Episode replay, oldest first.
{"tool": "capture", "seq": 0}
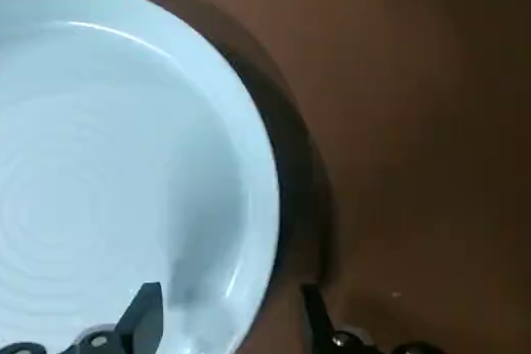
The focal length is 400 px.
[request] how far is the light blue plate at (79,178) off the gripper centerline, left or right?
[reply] left: 2.5 in
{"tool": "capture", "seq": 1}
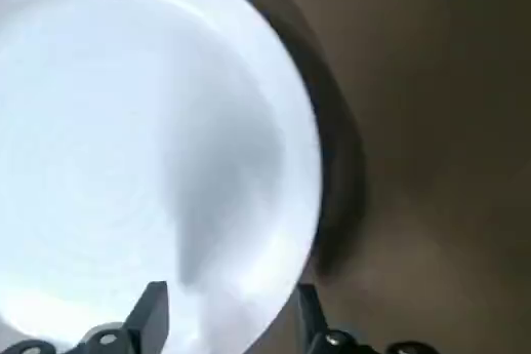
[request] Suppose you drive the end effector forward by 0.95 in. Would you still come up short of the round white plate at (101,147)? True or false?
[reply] false
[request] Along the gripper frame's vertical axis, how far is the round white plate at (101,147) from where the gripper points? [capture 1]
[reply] up: 2.3 in
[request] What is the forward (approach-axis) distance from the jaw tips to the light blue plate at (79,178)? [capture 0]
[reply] around 0.4 in
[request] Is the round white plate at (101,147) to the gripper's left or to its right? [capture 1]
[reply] left
